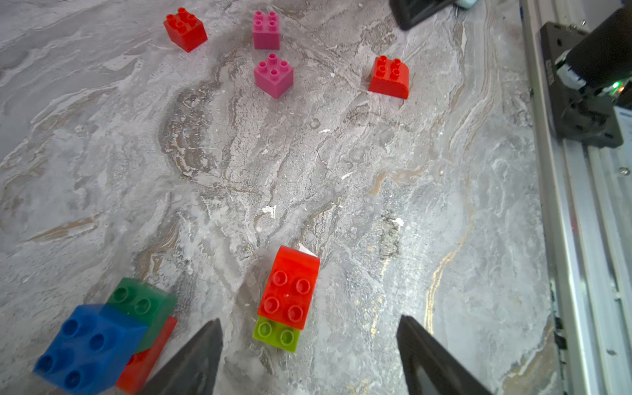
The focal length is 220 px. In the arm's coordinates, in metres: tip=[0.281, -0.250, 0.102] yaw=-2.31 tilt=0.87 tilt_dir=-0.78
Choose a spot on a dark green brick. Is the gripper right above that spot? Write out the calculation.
Dark green brick: at (137, 298)
Going straight down, the gripper lands at: (306, 319)
Offset right in the image: about -0.108 m
Offset up in the image: about 0.012 m
Image right, in the arm's axes = (cos(yaw), sin(yaw)) = (cos(-2.31), sin(-2.31)) = (-0.674, -0.739)
Image up, in the arm's axes = (-sin(yaw), cos(yaw)) = (0.739, -0.674)
Move = offset right * image right + offset up * image up = -0.108 * (-0.674, -0.739) + 0.012 * (0.739, -0.674) = (0.082, 0.072) m
Goal = tip + move = (0.281, -0.250) + (0.082, 0.072) = (0.363, -0.178) m
Distance to move = sqrt(0.082^2 + 0.072^2) = 0.109 m
Lined up (within 0.02 m)? 0.109 >= 0.02, so no
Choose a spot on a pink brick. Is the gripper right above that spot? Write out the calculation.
Pink brick: at (273, 71)
Going straight down, the gripper lands at: (306, 319)
Offset right in the image: about -0.037 m
Offset up in the image: about 0.220 m
Image right, in the arm's axes = (cos(yaw), sin(yaw)) = (cos(-2.31), sin(-2.31)) = (-0.674, -0.739)
Image up, in the arm's axes = (-sin(yaw), cos(yaw)) = (0.739, -0.674)
Move = offset right * image right + offset up * image up = -0.037 * (-0.674, -0.739) + 0.220 * (0.739, -0.674) = (0.188, -0.121) m
Goal = tip + move = (0.281, -0.250) + (0.188, -0.121) = (0.469, -0.371) m
Distance to move = sqrt(0.188^2 + (-0.121)^2) = 0.224 m
Lined up (within 0.02 m)? 0.224 >= 0.02, so no
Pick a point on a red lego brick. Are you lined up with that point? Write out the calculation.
Red lego brick: at (286, 301)
Going straight down, the gripper lands at: (306, 319)
Offset right in the image: about -0.014 m
Offset up in the image: about 0.011 m
Image right, in the arm's axes = (cos(yaw), sin(yaw)) = (cos(-2.31), sin(-2.31)) = (-0.674, -0.739)
Image up, in the arm's axes = (-sin(yaw), cos(yaw)) = (0.739, -0.674)
Move = offset right * image right + offset up * image up = -0.014 * (-0.674, -0.739) + 0.011 * (0.739, -0.674) = (0.018, 0.003) m
Goal = tip + move = (0.281, -0.250) + (0.018, 0.003) = (0.299, -0.247) m
Distance to move = sqrt(0.018^2 + 0.003^2) = 0.018 m
Lined up (within 0.02 m)? 0.018 < 0.02, so yes
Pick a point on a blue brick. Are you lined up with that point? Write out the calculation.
Blue brick: at (84, 359)
Going straight down, the gripper lands at: (306, 319)
Offset right in the image: about -0.113 m
Offset up in the image: about -0.015 m
Image right, in the arm's axes = (cos(yaw), sin(yaw)) = (cos(-2.31), sin(-2.31)) = (-0.674, -0.739)
Image up, in the arm's axes = (-sin(yaw), cos(yaw)) = (0.739, -0.674)
Move = offset right * image right + offset up * image up = -0.113 * (-0.674, -0.739) + (-0.015) * (0.739, -0.674) = (0.065, 0.094) m
Goal = tip + move = (0.281, -0.250) + (0.065, 0.094) = (0.346, -0.156) m
Distance to move = sqrt(0.065^2 + 0.094^2) = 0.114 m
Lined up (within 0.02 m)? 0.114 >= 0.02, so no
